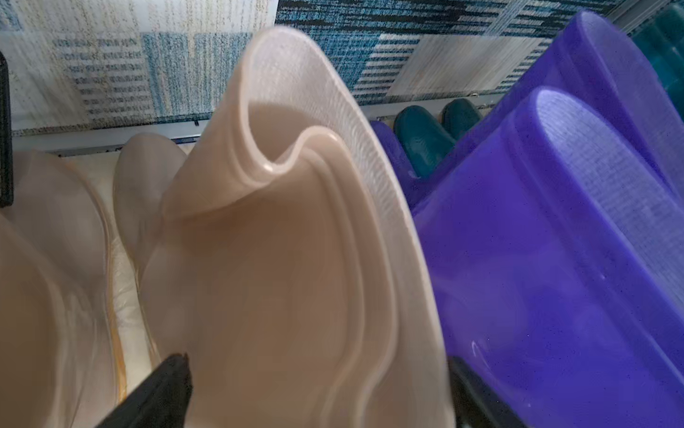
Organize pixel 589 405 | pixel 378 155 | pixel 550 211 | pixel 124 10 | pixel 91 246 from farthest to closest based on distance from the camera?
pixel 91 246, pixel 124 10, pixel 589 405, pixel 550 211, pixel 378 155

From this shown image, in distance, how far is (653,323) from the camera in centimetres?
12.3

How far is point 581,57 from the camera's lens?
176 mm

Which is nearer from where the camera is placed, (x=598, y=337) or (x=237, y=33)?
(x=598, y=337)

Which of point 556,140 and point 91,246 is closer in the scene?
point 556,140

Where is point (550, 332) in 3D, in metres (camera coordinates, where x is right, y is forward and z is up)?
(0.094, 0.156, -0.050)

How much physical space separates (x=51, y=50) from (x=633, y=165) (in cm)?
38.7

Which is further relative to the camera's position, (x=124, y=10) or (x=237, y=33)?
(x=237, y=33)

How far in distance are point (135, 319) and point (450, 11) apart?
475mm

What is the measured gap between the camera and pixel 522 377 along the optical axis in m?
0.185

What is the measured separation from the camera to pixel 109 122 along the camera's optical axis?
32.7cm

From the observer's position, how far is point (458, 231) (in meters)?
0.176

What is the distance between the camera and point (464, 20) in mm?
423

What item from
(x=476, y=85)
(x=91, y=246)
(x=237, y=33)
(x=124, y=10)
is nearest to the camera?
(x=124, y=10)

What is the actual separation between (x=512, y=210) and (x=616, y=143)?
43 millimetres

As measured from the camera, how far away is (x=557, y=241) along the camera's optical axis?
13.4 centimetres

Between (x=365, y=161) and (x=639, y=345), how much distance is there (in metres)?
0.122

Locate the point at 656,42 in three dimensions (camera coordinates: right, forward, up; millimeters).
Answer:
(232, 246, 120)

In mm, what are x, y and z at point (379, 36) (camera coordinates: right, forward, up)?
(45, 386, 207)

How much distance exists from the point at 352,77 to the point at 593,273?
37.4 cm

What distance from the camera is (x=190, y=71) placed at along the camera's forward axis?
315mm

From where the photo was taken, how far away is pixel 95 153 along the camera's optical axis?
320mm

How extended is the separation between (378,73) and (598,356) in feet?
1.304
